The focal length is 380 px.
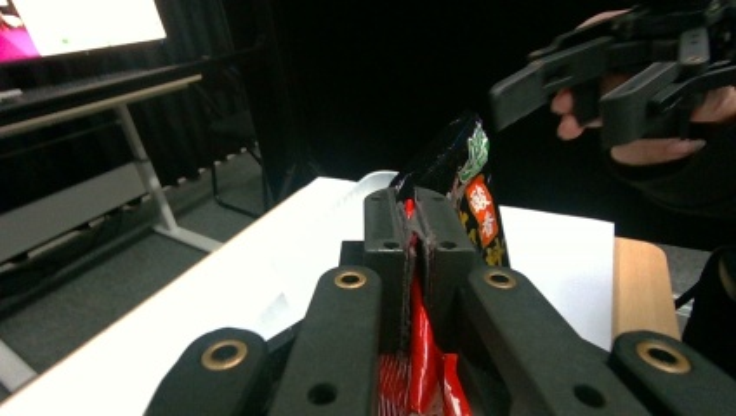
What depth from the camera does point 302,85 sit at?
1.525 metres

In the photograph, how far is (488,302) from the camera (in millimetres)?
63

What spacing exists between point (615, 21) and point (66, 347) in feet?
5.617

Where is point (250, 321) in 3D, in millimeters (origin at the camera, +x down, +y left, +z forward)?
(130, 135, 433)

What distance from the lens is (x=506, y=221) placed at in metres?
0.558

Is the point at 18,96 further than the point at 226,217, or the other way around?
the point at 226,217

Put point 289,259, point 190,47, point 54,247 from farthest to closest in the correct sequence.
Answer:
1. point 190,47
2. point 54,247
3. point 289,259

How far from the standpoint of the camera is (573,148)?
952 mm

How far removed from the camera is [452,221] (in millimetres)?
85

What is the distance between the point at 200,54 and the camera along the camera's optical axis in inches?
94.62

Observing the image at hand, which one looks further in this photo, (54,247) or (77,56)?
(54,247)

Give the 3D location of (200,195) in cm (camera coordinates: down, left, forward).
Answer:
(-8.2, 102.2, 228.8)

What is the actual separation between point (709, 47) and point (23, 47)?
1.707m

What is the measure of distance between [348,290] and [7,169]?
2159 mm

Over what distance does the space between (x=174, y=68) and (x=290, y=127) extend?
53.2 centimetres

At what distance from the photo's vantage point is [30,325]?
140.8cm

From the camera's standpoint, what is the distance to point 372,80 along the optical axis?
1.363 m

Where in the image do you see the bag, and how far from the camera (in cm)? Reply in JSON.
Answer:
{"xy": [424, 356], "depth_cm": 7.5}
